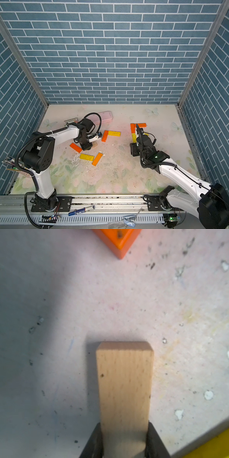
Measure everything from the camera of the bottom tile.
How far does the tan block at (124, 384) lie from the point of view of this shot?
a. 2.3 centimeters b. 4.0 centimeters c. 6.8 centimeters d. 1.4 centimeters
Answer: c. 6.8 centimeters
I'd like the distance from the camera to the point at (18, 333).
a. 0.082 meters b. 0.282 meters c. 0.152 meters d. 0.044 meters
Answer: a. 0.082 meters
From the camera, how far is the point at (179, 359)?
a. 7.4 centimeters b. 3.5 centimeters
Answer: a. 7.4 centimeters
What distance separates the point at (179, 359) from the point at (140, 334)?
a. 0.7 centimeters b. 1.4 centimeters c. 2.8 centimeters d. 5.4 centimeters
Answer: c. 2.8 centimeters
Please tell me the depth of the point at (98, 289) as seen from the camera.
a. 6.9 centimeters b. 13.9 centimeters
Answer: a. 6.9 centimeters
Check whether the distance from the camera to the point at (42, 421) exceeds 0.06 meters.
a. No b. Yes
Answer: b. Yes
